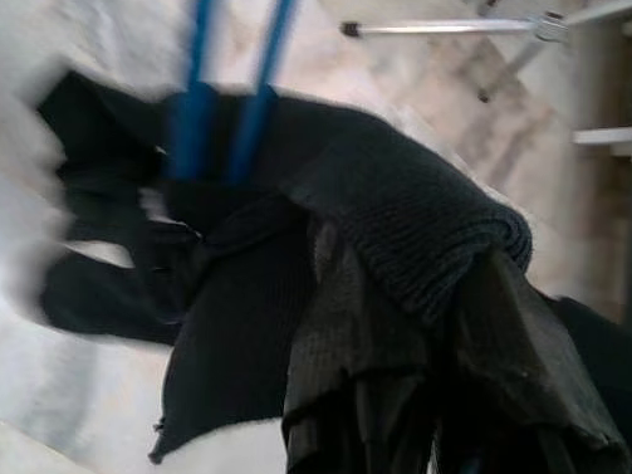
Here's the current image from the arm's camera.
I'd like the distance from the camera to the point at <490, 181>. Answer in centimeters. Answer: It's 123.1 centimeters away.
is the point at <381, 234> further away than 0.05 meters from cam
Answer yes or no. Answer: Yes.
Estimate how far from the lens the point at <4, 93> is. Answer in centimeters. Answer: 66.5 centimeters.
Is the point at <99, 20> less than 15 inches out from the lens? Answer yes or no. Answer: No.
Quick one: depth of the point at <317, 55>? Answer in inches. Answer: 36.2 inches or so.
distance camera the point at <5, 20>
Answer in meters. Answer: The depth is 0.657 meters.
